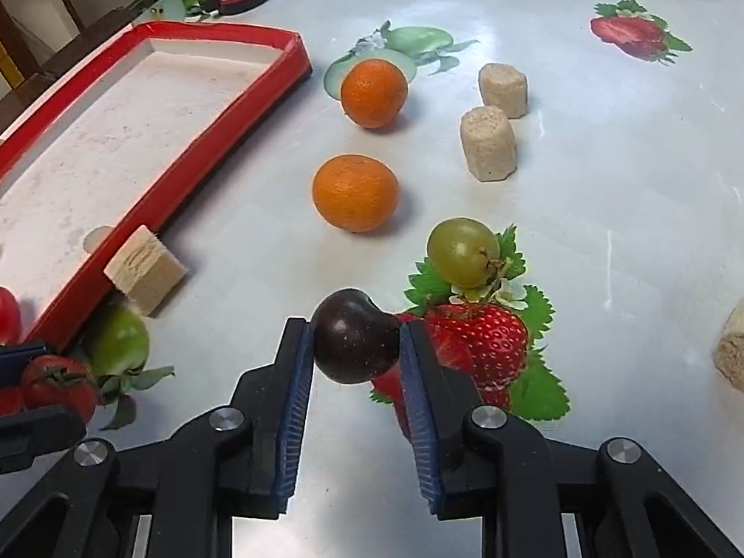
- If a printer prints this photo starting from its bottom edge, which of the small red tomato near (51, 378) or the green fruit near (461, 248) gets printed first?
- The small red tomato.
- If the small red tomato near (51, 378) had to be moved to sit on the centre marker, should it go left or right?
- Right.
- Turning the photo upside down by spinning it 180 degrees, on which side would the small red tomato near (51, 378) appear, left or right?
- Right.
